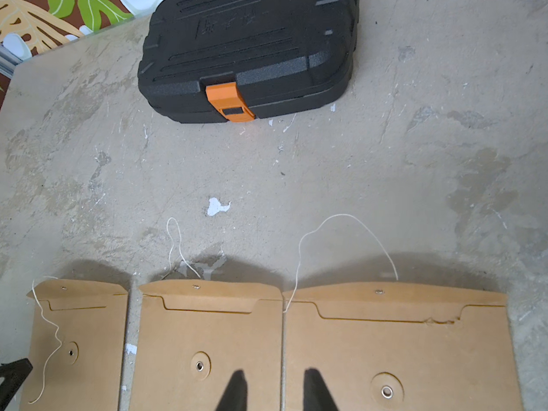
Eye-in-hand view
Your fingertips get to the case if you move the hand 0.026 m to the left, 0.110 m up and 0.276 m forward.
